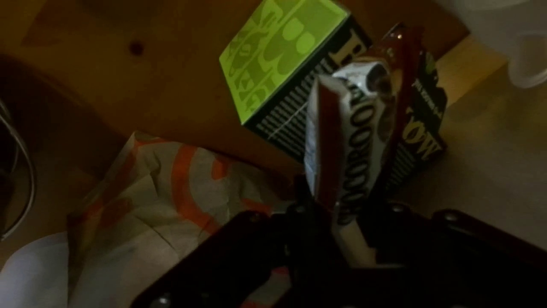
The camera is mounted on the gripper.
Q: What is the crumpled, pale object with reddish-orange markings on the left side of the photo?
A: It appears to be a bag, possibly made of paper.
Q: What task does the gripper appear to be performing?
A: The gripper appears to be grasping or handling a wrapped packet.
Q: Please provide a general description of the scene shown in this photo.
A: The photo shows a dimly lit wooden surface viewed from above, with a dark gripper reaching in from the bottom edge. A shiny, wrapped packet stands at the gripper, in front of a box with a bright green patterned face and dark sides. A crumpled, pale bag with reddish-orange markings lies to the left, and a whitish object is partly visible in the upper right corner.
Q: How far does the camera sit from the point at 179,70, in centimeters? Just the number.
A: 21.3
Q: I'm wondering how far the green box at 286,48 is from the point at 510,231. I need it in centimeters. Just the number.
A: 16.4
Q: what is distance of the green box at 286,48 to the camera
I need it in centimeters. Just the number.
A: 15.7
